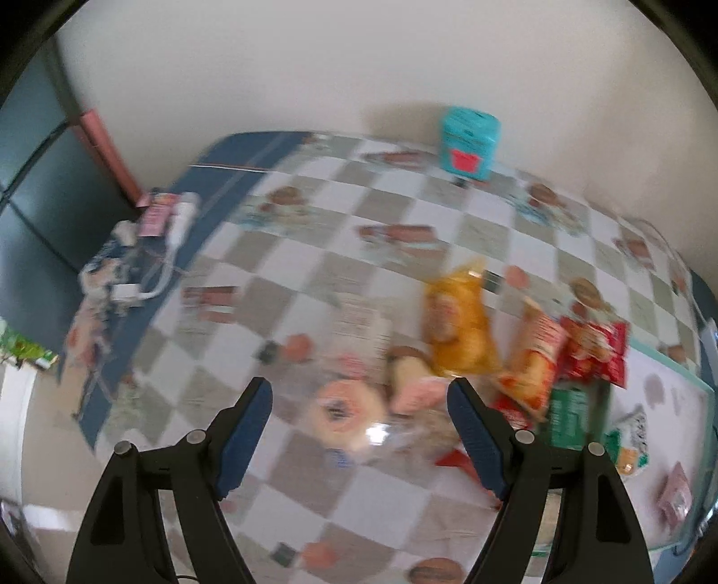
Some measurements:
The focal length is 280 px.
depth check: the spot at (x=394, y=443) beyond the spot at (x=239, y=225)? No
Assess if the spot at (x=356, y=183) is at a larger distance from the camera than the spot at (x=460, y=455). Yes
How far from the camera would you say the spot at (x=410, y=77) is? 0.305 meters
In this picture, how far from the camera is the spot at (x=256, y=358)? 0.259 meters
